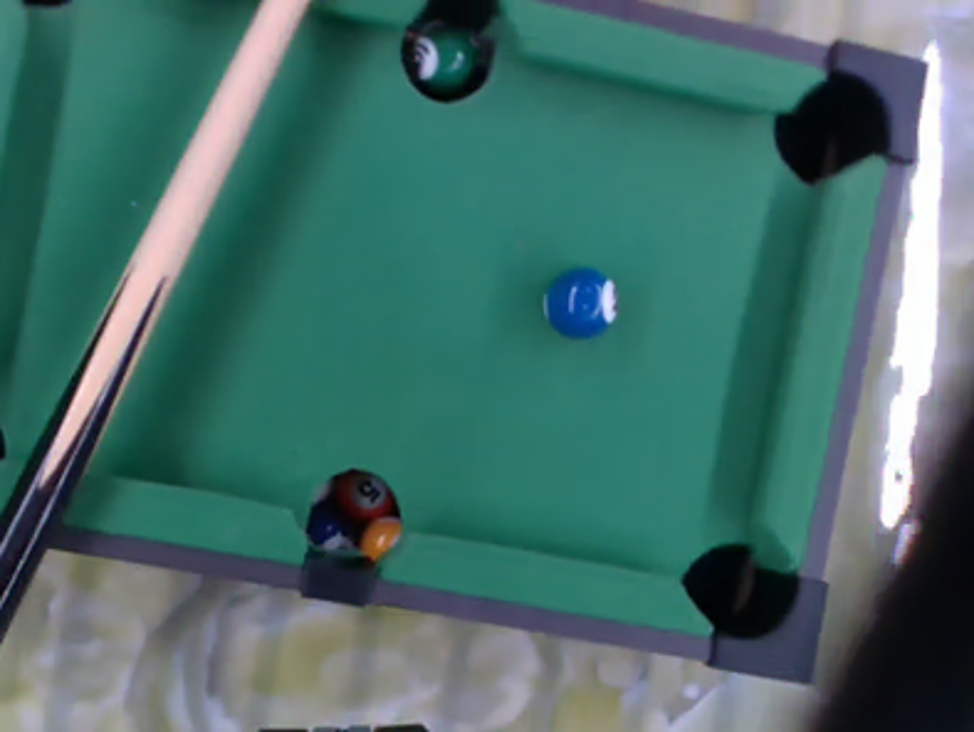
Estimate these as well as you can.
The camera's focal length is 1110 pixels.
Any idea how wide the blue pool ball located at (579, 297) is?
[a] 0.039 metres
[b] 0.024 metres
[b] 0.024 metres
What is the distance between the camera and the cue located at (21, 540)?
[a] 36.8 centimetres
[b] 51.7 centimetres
[a] 36.8 centimetres
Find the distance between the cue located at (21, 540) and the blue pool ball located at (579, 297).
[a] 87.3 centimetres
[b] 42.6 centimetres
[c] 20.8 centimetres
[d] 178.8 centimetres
[c] 20.8 centimetres
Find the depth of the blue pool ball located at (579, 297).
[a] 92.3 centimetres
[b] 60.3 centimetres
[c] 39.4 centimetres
[c] 39.4 centimetres
